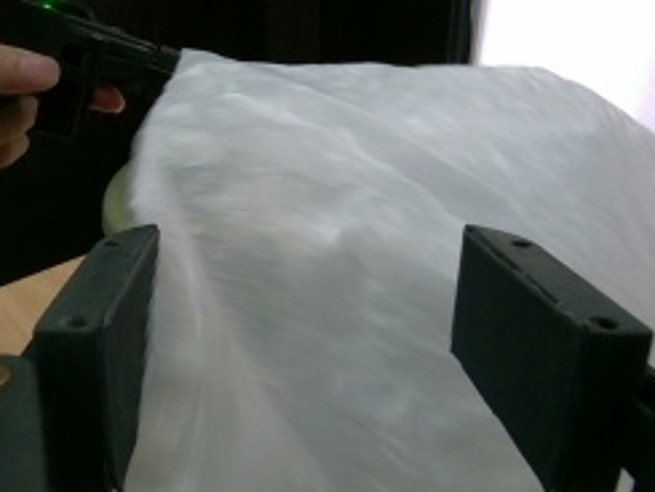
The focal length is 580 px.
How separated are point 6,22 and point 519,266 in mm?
216

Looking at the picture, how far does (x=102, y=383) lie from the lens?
0.068 m

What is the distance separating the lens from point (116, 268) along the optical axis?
84 millimetres

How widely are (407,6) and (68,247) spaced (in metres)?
1.045

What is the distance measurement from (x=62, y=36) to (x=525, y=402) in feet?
0.714

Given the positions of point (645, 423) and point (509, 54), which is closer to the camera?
point (645, 423)

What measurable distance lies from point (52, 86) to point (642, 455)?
9.22 inches

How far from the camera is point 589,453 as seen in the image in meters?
0.078

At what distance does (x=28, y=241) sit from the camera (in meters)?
1.268

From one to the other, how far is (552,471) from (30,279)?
57.9 centimetres

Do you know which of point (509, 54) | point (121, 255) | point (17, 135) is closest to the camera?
point (121, 255)

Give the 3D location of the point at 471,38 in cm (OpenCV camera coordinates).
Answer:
(39.6, -57.8, 166.1)

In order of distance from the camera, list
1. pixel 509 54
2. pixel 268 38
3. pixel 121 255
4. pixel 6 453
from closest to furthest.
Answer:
pixel 6 453
pixel 121 255
pixel 268 38
pixel 509 54

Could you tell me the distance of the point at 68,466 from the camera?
0.070 meters

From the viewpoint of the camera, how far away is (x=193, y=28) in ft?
4.563

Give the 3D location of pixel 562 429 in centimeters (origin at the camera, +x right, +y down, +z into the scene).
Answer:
(2.9, 2.3, 7.7)

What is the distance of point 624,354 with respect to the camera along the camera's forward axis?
0.074m

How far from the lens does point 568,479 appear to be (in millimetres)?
79

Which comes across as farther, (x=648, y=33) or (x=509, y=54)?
(x=509, y=54)

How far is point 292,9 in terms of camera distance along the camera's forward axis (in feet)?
5.127

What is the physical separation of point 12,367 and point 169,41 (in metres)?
1.418

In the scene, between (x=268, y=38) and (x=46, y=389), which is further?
(x=268, y=38)

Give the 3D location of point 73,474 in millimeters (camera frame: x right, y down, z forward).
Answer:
(-32, 29, 71)
